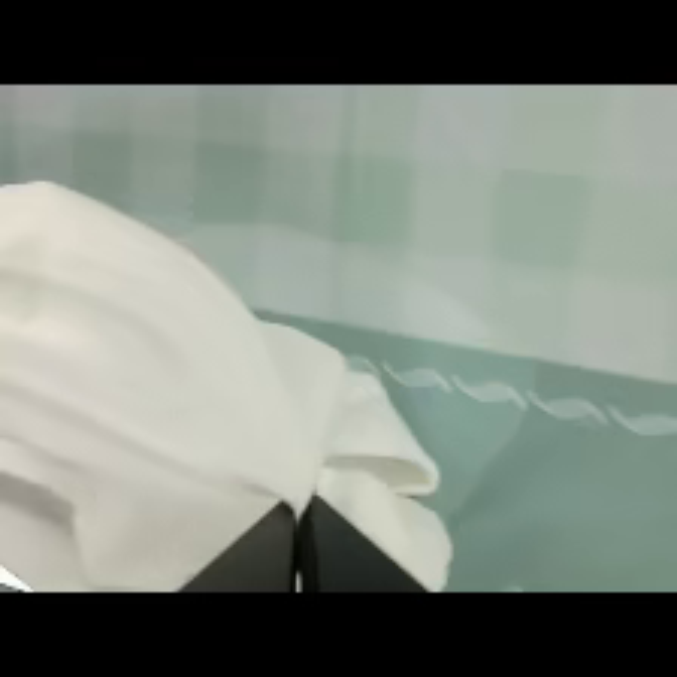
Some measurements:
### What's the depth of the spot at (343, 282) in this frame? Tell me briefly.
That's 356 mm.

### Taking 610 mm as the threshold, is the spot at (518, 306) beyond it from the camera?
No.

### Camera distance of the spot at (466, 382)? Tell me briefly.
Roughly 338 mm from the viewpoint.

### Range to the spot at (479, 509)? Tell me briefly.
340 mm.

